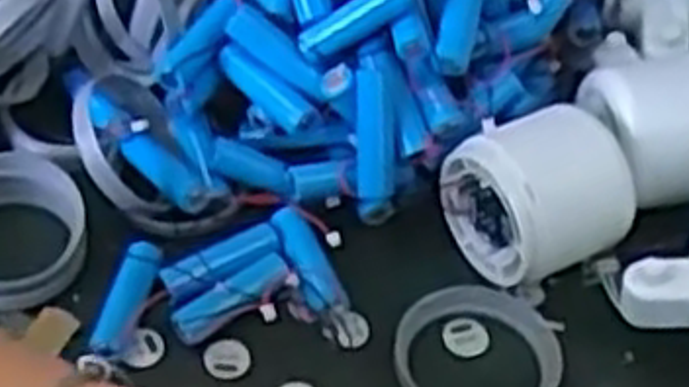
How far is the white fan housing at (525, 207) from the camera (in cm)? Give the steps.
Edge pixels: (449, 232), (625, 155)
Real size ≈ 7.2 cm
Size in the image = √((625 - 449)² + (232 - 155)²) = 192 px
Focal length ≈ 1310 px
Depth = focal length × real size / size in the image = 1310 × 7.2 / 192 = 49.1 cm
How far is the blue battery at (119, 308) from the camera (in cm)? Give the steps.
Edge pixels: (150, 242), (101, 359)
Real size ≈ 4.7 cm
Size in the image = √((150 - 101)² + (359 - 242)²) = 127 px
Depth = focal length × real size / size in the image = 1310 × 4.7 / 127 = 48.5 cm
